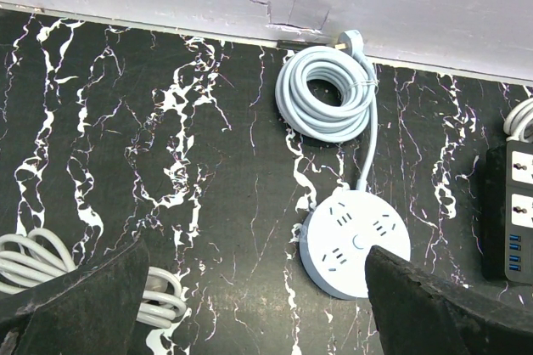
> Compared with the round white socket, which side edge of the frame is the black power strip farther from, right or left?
left
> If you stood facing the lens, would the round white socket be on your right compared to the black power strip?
yes
